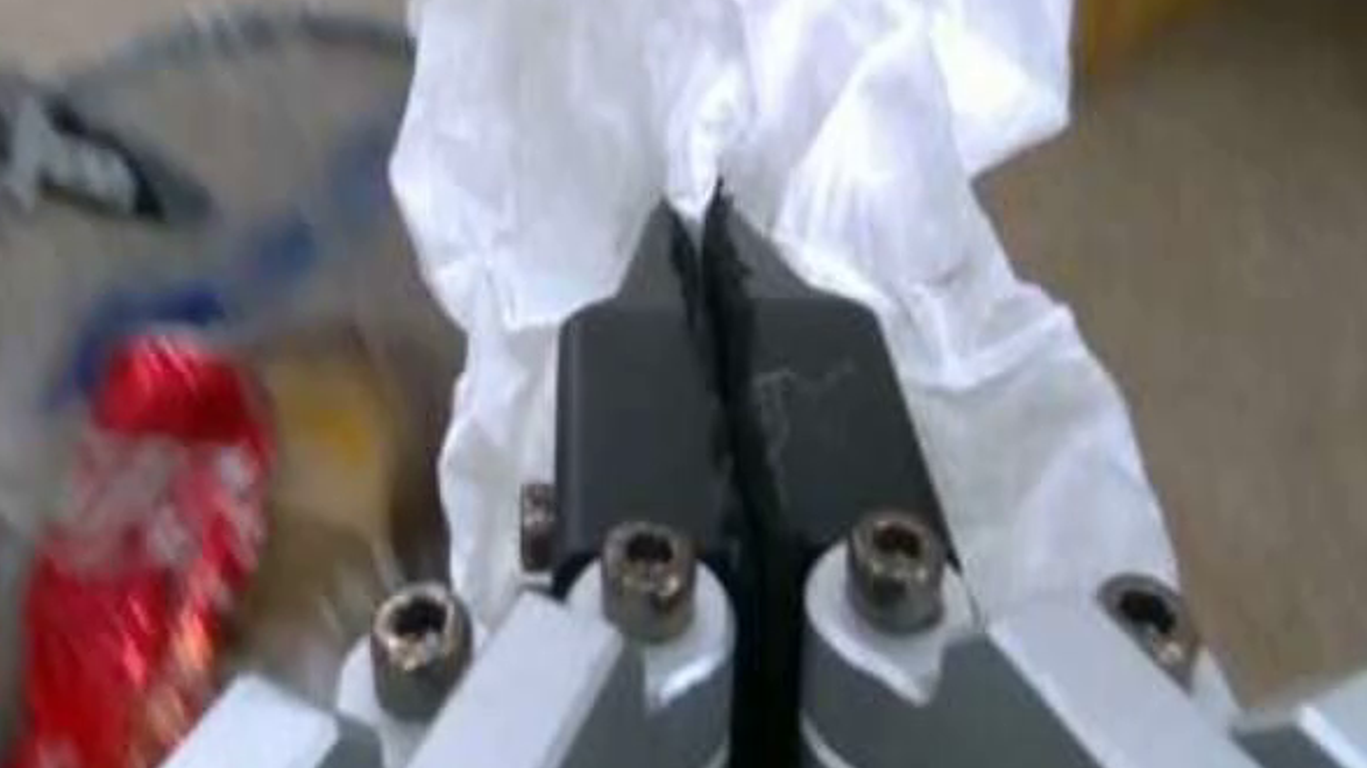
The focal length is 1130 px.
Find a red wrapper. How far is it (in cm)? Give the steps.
Pixel: (140, 578)
Opposite edges: (41, 556), (232, 617)
Size in pixels = sqrt((232 - 41)^2 + (617 - 556)^2) = 201 px
Real size: about 6.4 cm
Distance = focal length * real size / size in pixels = 1130 * 6.4 / 201 = 36.0 cm
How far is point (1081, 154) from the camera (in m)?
1.012
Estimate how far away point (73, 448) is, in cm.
37.6
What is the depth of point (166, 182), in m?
0.390
